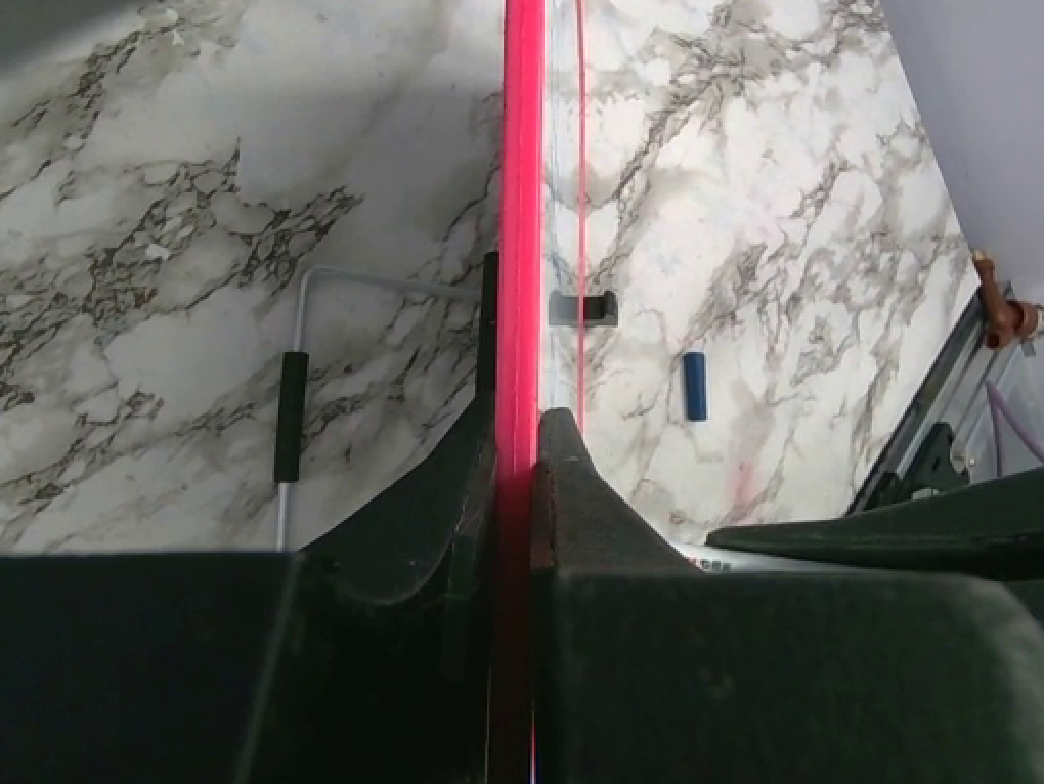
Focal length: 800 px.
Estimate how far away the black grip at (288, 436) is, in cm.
33.0
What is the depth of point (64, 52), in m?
0.29
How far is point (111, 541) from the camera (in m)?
0.29
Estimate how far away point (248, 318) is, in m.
0.33
